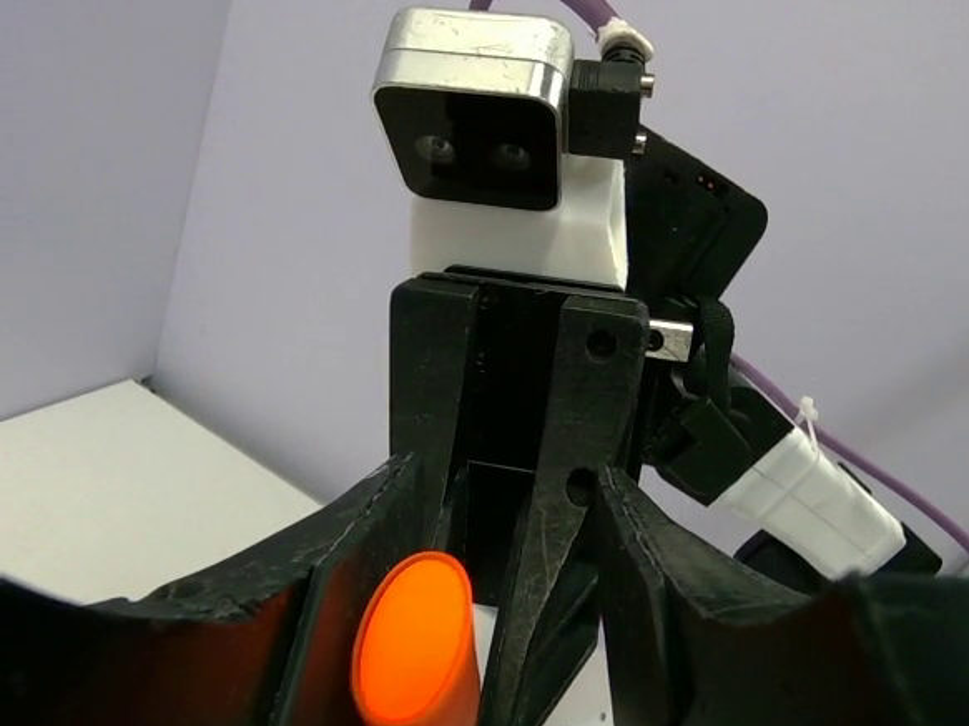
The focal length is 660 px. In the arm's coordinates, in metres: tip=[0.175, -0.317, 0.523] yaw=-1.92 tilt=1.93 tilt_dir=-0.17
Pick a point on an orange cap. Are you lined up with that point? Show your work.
Orange cap: pixel (416, 676)
Where the gripper would land if it went straight down: (505, 477)
Offset right in the picture ~ -0.013 m
Offset up in the picture ~ -0.066 m
Picture right, in the arm's axes = (cos(yaw), sin(yaw)) = (cos(-1.92), sin(-1.92)) = (-0.342, -0.940)
Picture up, in the arm's axes = (-sin(yaw), cos(yaw)) = (0.940, -0.342)
Move = offset right * picture right + offset up * picture up = -0.013 * (-0.342, -0.940) + (-0.066) * (0.940, -0.342) = (-0.058, 0.035) m
New position = tip + move = (0.175, -0.317) + (-0.058, 0.035) = (0.117, -0.282) m
Length of the move = sqrt((-0.058)**2 + 0.035**2) = 0.068 m
Lined up (within 0.02 m)? 0.068 >= 0.02, so no
